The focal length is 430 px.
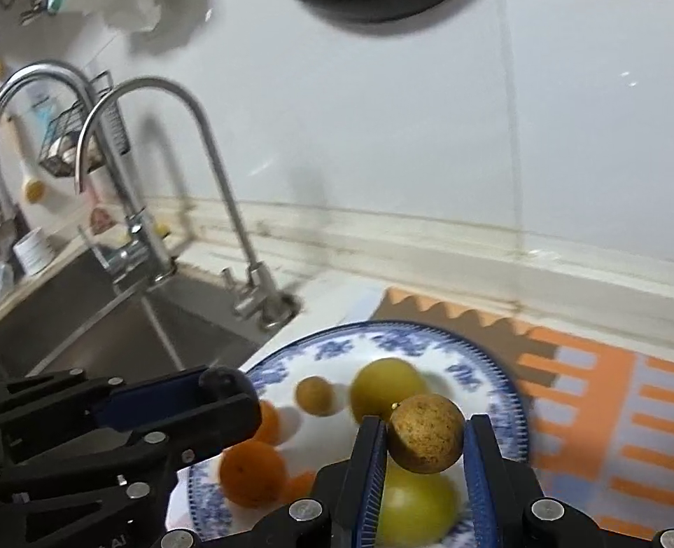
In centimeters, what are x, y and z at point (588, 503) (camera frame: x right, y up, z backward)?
(12.7, -12.0, -17.4)

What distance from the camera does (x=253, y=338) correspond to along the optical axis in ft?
1.373

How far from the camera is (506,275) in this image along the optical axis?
31.8cm

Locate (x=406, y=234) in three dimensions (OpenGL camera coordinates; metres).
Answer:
(0.061, 0.035, -0.380)

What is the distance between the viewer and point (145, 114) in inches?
23.45

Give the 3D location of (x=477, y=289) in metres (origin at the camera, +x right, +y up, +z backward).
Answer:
(0.116, -0.012, -0.345)

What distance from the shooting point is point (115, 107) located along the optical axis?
0.651m

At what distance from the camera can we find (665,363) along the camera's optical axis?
22.3 cm

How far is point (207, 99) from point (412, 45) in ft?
0.945

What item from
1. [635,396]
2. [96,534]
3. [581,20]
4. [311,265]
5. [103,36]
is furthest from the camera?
[103,36]

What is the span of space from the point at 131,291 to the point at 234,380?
51.1 cm

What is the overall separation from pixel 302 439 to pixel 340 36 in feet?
0.994

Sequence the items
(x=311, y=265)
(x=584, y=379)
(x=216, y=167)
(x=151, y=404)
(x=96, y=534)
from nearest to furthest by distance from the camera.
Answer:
(x=96, y=534), (x=151, y=404), (x=584, y=379), (x=216, y=167), (x=311, y=265)

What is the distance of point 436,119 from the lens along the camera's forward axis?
0.303 metres

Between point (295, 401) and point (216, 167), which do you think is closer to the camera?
point (295, 401)

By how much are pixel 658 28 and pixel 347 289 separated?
13.26 inches

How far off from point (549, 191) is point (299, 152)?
0.809ft

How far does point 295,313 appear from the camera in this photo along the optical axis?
418mm

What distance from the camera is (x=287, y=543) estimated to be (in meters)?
0.064

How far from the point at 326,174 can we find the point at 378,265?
0.102 m

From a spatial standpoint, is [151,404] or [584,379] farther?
[584,379]

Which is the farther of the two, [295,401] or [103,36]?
[103,36]

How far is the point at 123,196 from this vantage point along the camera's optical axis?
1.778 feet
